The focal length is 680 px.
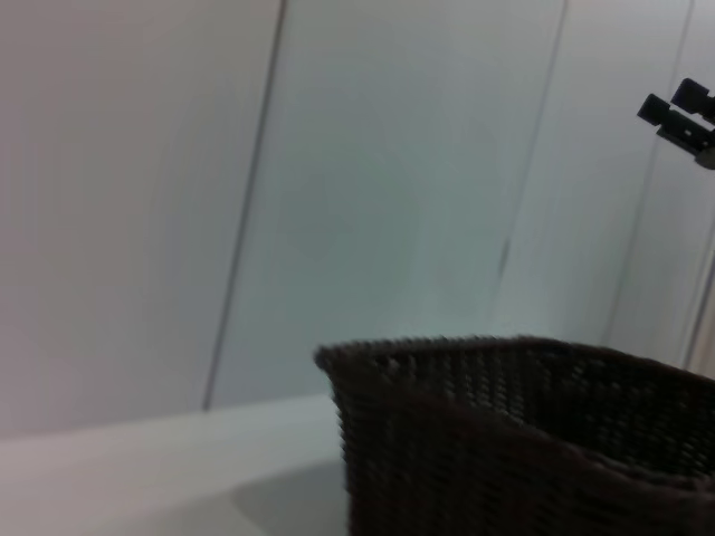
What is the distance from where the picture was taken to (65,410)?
43.9 cm

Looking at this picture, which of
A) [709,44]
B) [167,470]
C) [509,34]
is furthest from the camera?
[709,44]

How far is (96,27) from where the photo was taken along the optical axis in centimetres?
38.1

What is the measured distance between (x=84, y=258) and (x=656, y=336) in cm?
87.3

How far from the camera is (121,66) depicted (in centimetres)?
39.6

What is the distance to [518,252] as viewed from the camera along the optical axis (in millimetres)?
715

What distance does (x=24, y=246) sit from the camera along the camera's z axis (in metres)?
0.387

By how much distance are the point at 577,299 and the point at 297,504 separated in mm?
534

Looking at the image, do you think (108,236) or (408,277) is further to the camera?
(408,277)

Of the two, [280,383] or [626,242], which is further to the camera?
[626,242]

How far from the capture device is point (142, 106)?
1.348 feet

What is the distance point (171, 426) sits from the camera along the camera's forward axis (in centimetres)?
47.0

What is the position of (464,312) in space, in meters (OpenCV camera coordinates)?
(0.115, 0.042, 0.685)

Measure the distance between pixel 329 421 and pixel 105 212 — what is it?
9.49 inches

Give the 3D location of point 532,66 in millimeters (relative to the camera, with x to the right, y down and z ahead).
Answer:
(167, -188, 628)

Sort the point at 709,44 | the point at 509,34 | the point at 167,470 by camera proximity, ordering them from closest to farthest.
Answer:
1. the point at 167,470
2. the point at 509,34
3. the point at 709,44

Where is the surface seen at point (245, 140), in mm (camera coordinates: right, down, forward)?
(-70, -87, 453)

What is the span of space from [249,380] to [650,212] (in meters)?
0.610

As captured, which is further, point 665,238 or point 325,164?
point 665,238

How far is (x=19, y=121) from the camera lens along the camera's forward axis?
1.202 ft

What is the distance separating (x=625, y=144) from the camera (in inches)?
31.03

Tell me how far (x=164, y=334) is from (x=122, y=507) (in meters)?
0.137

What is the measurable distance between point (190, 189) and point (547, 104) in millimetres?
382
